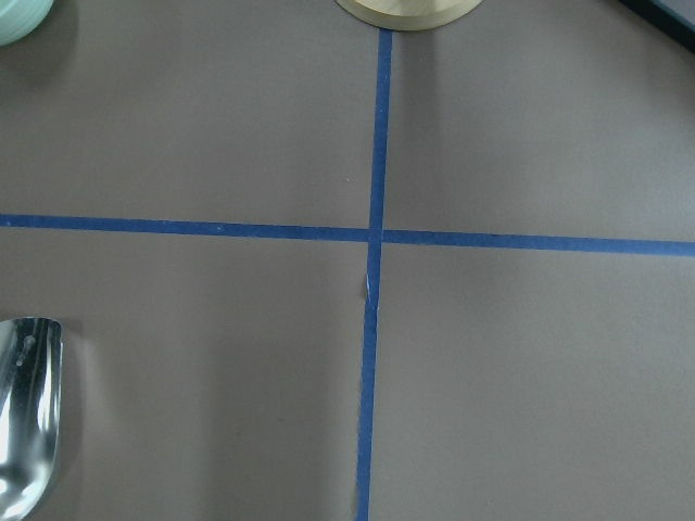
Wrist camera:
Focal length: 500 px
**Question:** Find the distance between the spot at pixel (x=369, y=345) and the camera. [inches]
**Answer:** It's about 14.8 inches away.

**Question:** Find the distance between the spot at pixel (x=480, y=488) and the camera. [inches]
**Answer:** It's about 14.4 inches away.

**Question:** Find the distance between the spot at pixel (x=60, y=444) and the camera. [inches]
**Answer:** It's about 15.2 inches away.

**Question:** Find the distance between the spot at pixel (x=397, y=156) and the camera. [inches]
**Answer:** It's about 15.1 inches away.

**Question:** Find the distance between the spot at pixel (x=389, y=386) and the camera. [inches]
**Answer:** It's about 14.7 inches away.

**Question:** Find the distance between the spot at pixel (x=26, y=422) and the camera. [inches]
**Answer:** It's about 14.4 inches away.

